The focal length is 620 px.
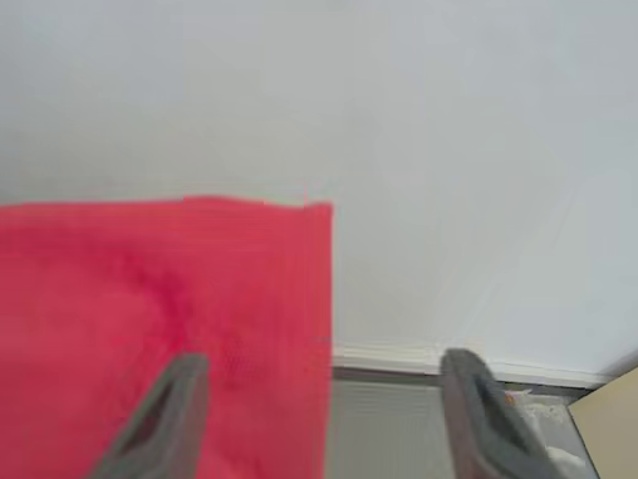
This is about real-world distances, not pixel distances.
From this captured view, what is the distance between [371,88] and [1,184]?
0.775 ft

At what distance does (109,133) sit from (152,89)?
40 millimetres

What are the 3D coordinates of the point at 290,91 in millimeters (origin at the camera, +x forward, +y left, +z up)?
(399, 17, 88)

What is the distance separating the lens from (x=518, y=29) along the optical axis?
1.312ft

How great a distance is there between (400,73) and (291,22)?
0.249ft

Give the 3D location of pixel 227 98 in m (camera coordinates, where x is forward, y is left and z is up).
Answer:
(0.394, 0.054, 0.082)

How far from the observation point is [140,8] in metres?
0.349

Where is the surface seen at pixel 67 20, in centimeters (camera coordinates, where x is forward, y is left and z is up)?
(34.6, 12.9, 11.0)

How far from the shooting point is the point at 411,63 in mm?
403

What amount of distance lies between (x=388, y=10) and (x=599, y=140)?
0.671 feet

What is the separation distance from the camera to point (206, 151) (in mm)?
416

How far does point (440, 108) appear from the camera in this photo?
1.408 ft

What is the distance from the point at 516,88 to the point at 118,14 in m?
0.248

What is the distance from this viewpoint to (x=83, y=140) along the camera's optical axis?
15.48 inches

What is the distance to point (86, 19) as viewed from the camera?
34.7 centimetres

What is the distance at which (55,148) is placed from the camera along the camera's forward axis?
0.393 m

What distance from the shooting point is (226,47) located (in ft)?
1.225
